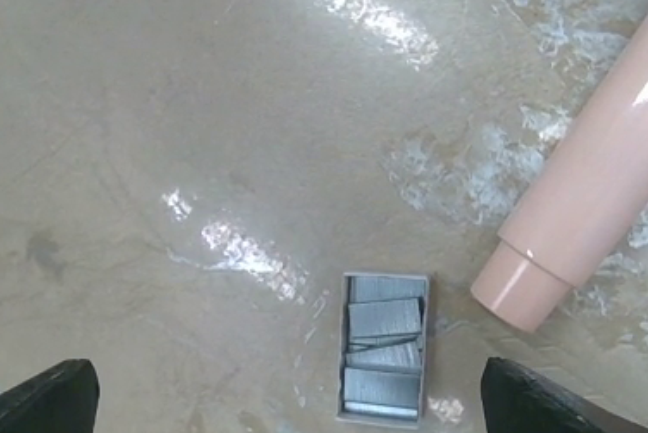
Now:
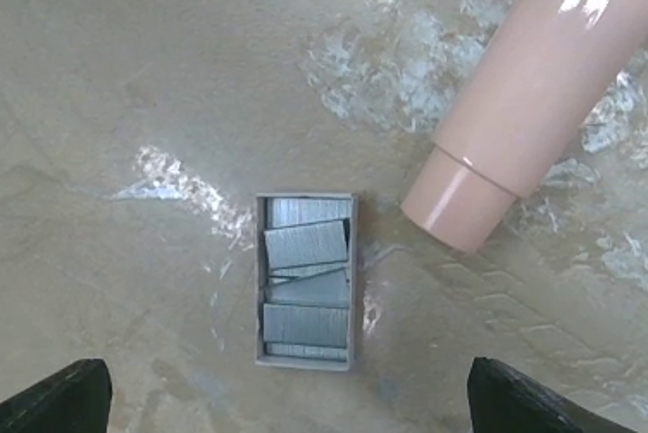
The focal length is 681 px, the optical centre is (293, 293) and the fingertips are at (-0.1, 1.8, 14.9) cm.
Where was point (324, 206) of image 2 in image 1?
[402, 285]
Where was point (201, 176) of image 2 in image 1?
[291, 254]
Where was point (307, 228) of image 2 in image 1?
[386, 303]
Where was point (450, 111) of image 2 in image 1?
[514, 207]
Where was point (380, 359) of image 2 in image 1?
[445, 421]
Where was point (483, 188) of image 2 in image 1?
[542, 277]
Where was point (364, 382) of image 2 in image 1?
out of view
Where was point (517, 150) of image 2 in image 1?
[574, 248]
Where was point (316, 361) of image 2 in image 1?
[388, 419]
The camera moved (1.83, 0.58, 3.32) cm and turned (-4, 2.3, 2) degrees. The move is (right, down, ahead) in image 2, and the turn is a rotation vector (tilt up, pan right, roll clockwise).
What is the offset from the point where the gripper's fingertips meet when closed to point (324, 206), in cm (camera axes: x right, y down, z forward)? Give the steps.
In image 1: (402, 285)
Lens distortion: small
With the camera's turn undone = (402, 285) rotated by (4, -2.3, -2) degrees = (373, 234)
Parallax in x = 373 - 324 = 49 px
Pixels from centre = 373 - 293 = 80 px
Depth = (focal length × move right - pixels from centre × move ahead) / parallax = (681 × 1.83 - 80 × 3.32) / 49 = (1246.23 - 265.6) / 49 = 980.63 / 49 = 20.0 cm
Right of the camera = (x - centre x) × depth / focal length = (324 - 293) × 20.0 / 681 = 0.9 cm
Down from the camera = (y - centre y) × depth / focal length = (206 - 293) × 20.0 / 681 = -2.6 cm
Offset = (right, down, depth) - fingertips = (0.9, -2.6, 20.0) - (-0.1, 1.8, 14.9) = (1.0, -4.4, 5.1) cm
Between the fingers? no
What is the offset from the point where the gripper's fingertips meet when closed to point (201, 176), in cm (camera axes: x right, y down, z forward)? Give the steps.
In image 1: (291, 254)
Lens distortion: small
With the camera's turn undone = (291, 254) rotated by (4, -2.3, -2) degrees = (261, 207)
Parallax in x = 261 - 201 = 60 px
Pixels from centre = 261 - 293 = -32 px
Depth = (focal length × move right - pixels from centre × move ahead) / parallax = (681 × 1.83 - (-32) × 3.32) / 60 = (1246.23 - (-106.24)) / 60 = 1352.47 / 60 = 22.5 cm
Right of the camera = (x - centre x) × depth / focal length = (201 - 293) × 22.5 / 681 = -3.0 cm
Down from the camera = (y - centre y) × depth / focal length = (176 - 293) × 22.5 / 681 = -3.9 cm
Offset = (right, down, depth) - fingertips = (-3.0, -3.9, 22.5) - (-0.1, 1.8, 14.9) = (-2.9, -5.7, 7.6) cm
Between the fingers? no
